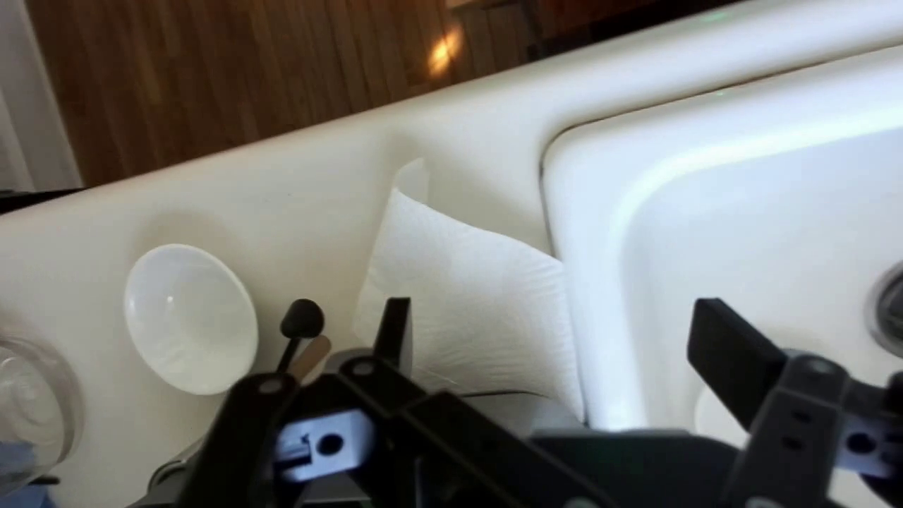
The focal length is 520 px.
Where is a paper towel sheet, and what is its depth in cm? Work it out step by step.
Position in the image: (481, 283)
Edge pixels: (377, 239), (580, 389)
Apparent size = √((580 − 377)² + (389 − 239)²) = 252 px
Real size ≈ 18.5 cm
Depth = focal length × real size / apparent size = 520 × 18.5 / 252 = 38.2 cm
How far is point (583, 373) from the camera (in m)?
0.376
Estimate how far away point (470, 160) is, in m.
0.374
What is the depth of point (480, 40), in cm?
112.9
